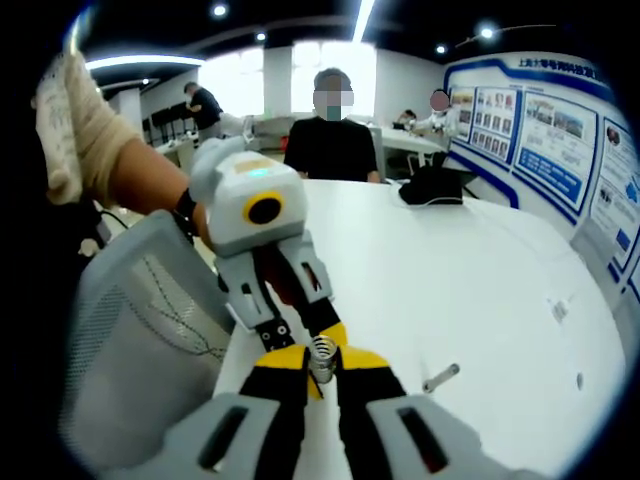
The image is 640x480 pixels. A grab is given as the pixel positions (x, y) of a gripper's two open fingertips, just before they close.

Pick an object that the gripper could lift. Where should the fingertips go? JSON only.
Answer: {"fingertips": [[431, 364], [448, 394]]}

